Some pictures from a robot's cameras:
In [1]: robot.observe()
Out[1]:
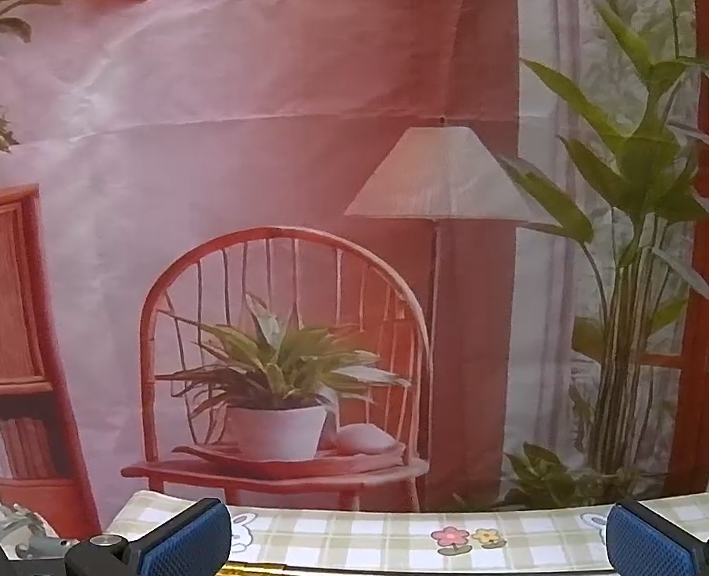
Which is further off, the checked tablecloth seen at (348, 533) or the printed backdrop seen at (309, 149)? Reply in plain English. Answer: Farther: the printed backdrop
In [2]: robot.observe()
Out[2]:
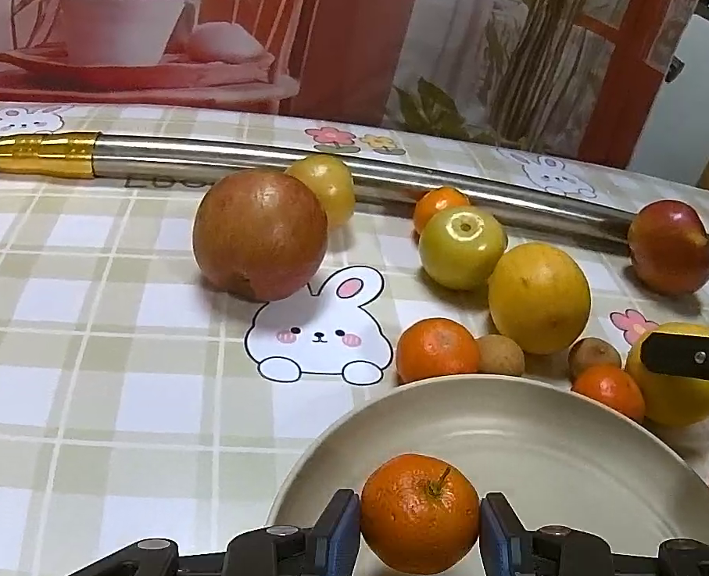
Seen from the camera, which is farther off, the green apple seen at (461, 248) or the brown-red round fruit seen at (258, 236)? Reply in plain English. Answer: It's the green apple.
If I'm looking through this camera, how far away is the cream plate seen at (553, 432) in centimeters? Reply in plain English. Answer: I'd estimate 23.7 cm.
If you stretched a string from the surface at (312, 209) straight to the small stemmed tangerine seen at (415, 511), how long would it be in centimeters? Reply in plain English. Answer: About 17.1 cm apart.
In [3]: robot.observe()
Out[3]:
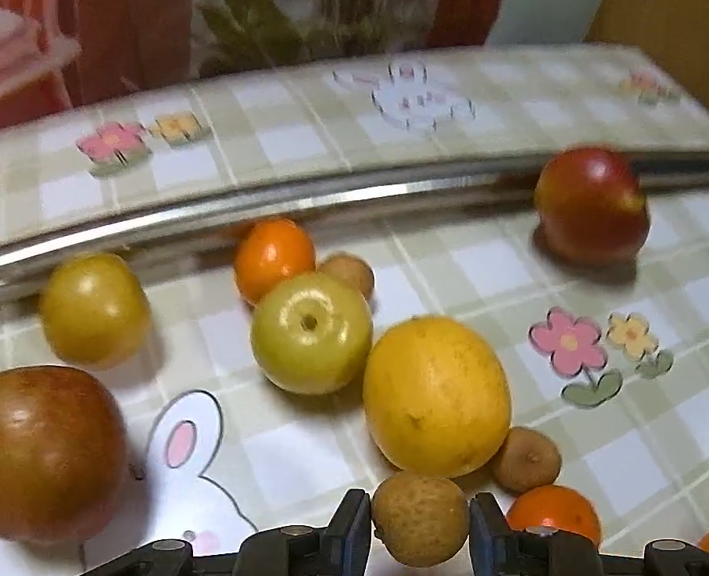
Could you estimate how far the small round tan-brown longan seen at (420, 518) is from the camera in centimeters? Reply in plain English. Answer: I'd estimate 13.7 cm.
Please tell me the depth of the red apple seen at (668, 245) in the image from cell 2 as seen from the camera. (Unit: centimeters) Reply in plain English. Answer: 34.9 cm.
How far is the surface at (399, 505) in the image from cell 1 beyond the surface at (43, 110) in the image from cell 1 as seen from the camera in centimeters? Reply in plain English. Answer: 12.7 cm more distance.
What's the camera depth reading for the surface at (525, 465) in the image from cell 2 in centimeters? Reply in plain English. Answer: 22.8 cm from the camera.
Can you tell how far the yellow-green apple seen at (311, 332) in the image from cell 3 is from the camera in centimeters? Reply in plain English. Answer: Depth: 21.1 cm.
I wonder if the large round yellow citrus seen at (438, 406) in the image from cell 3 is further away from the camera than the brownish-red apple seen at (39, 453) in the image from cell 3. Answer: Yes
